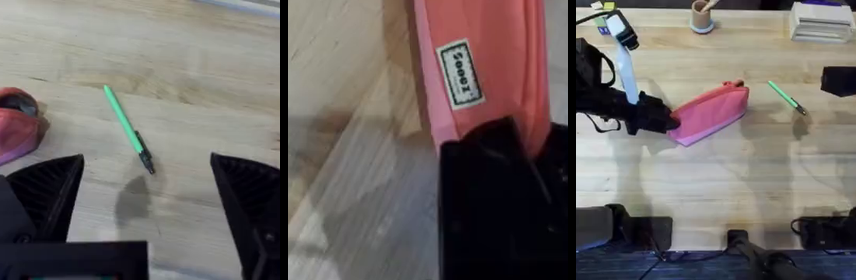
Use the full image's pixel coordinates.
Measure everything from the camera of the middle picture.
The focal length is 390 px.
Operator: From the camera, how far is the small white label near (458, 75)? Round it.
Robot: Around 19 cm.
